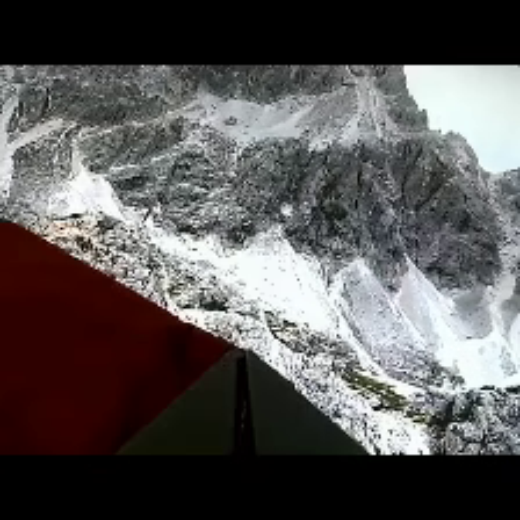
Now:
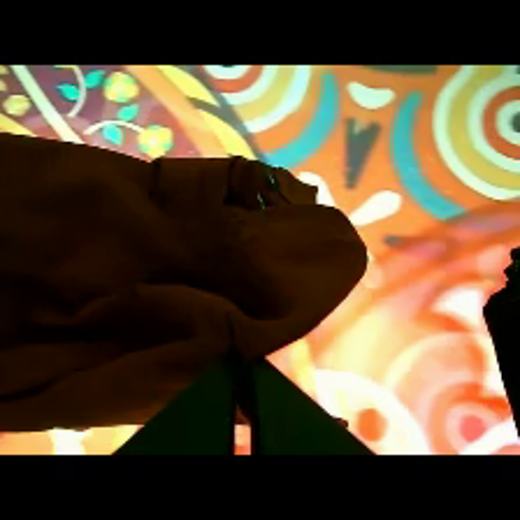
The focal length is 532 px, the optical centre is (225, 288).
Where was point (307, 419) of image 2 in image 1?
on the gripper
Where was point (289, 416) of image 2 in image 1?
on the gripper
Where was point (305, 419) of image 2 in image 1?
on the gripper
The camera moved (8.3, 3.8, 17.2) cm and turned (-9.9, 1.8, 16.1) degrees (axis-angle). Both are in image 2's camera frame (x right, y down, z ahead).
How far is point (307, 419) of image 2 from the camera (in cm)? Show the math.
In image 1: it moves with the camera, so can't triangulate
Estimated depth: about 14.3 cm
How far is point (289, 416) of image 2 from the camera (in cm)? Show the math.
In image 1: it moves with the camera, so can't triangulate
Estimated depth: about 14.3 cm
